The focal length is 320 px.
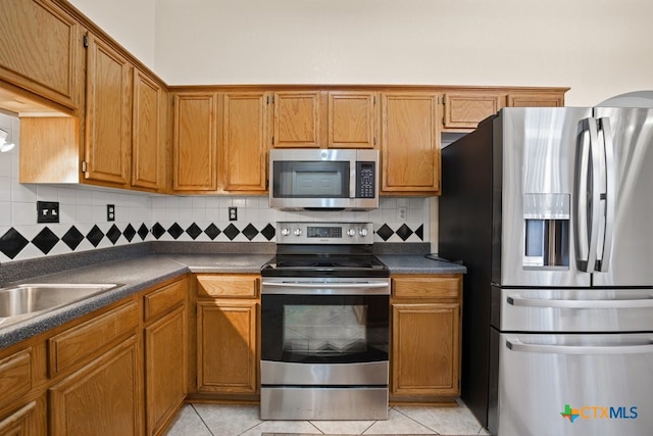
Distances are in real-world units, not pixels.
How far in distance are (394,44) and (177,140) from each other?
1.89 m

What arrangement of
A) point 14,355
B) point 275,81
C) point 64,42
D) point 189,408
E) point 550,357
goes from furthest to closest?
point 275,81, point 189,408, point 550,357, point 64,42, point 14,355

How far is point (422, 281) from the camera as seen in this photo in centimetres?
204

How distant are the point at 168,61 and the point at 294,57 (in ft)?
3.39

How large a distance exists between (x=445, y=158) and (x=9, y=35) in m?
2.43

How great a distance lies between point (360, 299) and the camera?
198 cm

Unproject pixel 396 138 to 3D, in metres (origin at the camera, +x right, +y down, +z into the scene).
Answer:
(0.52, -0.59, 2.37)

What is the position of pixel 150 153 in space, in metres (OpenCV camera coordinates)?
(-1.18, -0.43, 2.14)

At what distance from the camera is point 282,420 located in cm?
197

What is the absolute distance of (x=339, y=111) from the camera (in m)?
2.36

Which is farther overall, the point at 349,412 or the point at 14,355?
the point at 349,412

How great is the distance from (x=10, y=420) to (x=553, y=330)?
7.30 ft

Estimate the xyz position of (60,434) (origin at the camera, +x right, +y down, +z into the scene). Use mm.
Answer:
(-881, 717, 1062)

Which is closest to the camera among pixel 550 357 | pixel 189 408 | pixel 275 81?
pixel 550 357

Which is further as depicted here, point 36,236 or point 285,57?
point 285,57

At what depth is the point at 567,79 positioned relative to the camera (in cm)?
266

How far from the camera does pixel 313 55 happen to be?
2.62 m

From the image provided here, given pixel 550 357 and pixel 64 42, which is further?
pixel 550 357

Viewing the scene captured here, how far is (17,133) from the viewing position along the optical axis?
156 centimetres

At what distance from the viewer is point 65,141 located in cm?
154

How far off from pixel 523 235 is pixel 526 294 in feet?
1.03

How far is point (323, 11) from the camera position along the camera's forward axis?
104 inches

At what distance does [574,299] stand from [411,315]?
861mm
